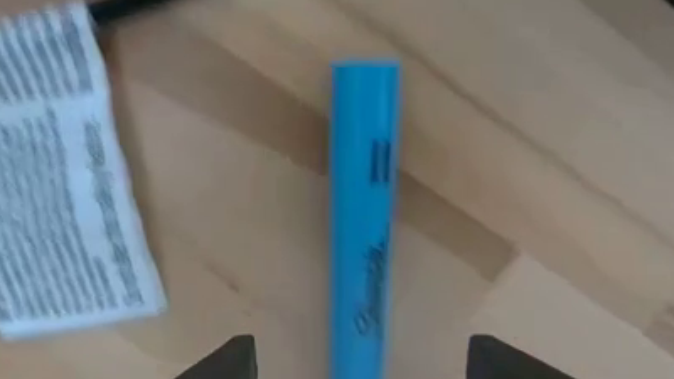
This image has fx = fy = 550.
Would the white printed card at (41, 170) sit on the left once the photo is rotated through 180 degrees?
No
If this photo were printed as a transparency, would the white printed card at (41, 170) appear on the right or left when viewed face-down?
Right
